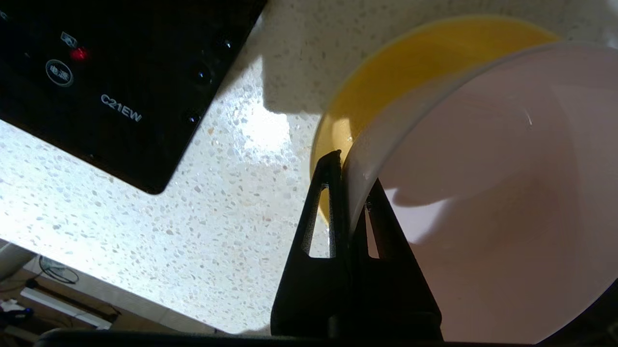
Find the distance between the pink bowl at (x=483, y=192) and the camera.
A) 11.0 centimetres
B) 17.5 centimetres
B) 17.5 centimetres
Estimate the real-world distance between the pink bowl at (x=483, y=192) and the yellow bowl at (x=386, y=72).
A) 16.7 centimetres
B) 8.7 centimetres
B) 8.7 centimetres
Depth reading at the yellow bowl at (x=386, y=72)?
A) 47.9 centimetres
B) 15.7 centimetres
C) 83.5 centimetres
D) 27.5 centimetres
B) 15.7 centimetres
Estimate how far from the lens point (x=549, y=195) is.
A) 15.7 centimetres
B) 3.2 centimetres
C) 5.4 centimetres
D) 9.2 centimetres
A) 15.7 centimetres
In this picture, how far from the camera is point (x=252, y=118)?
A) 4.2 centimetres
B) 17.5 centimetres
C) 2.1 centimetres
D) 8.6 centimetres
B) 17.5 centimetres
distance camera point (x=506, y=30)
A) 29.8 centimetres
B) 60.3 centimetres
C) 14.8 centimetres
C) 14.8 centimetres
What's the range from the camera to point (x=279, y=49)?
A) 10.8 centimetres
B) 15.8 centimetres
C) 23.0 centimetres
B) 15.8 centimetres
